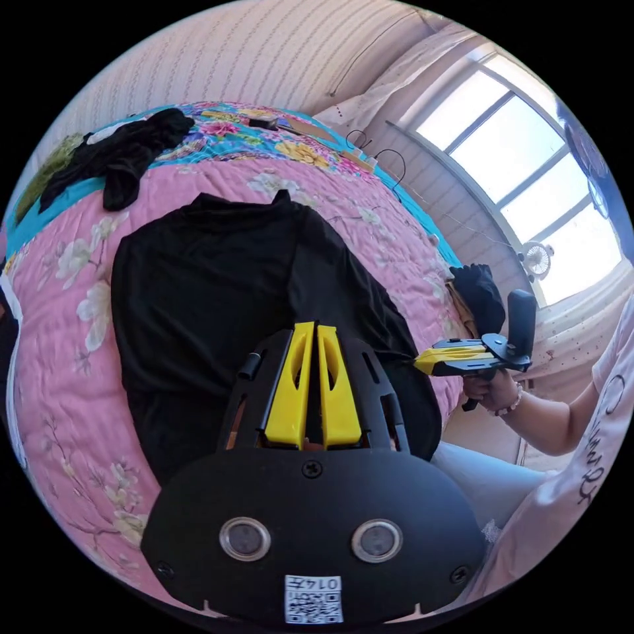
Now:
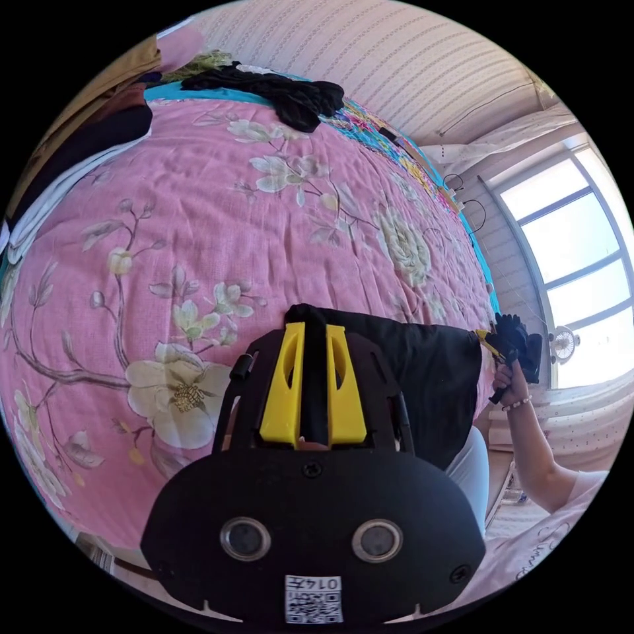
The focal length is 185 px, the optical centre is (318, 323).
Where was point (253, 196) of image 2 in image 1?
[89, 365]
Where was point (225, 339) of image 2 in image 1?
[136, 501]
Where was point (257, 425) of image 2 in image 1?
on the gripper
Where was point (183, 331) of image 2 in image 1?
[117, 503]
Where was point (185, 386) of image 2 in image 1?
out of view
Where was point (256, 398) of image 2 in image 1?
on the gripper
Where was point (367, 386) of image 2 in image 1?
on the gripper
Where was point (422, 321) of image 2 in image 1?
hidden
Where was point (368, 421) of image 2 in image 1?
on the gripper
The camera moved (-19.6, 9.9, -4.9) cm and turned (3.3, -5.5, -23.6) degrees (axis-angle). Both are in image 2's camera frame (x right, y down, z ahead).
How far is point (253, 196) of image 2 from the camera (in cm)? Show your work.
Match in image 1: (89, 365)
Lens distortion: too large to triangulate
Depth ≈ 19.1 cm
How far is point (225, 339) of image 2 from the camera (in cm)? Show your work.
Match in image 1: (136, 501)
Lens distortion: too large to triangulate
Depth ≈ 14.2 cm
